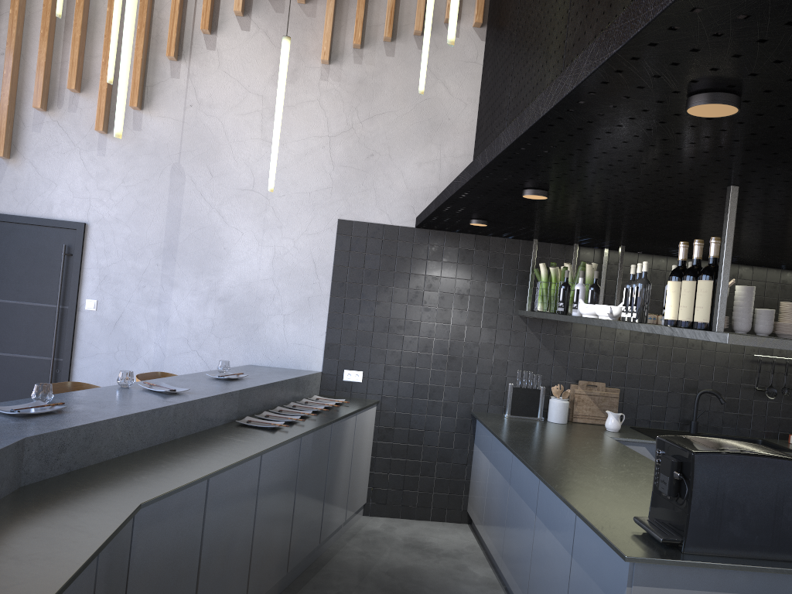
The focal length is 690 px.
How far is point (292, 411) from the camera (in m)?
4.396
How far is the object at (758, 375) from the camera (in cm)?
552.3
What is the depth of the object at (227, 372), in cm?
454.5
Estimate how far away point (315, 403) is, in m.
4.821
